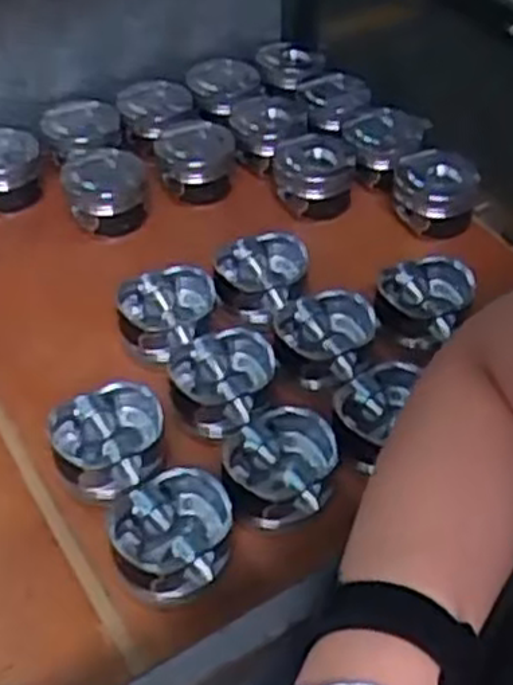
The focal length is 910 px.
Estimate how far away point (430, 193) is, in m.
0.895
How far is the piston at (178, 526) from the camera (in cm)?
64.2
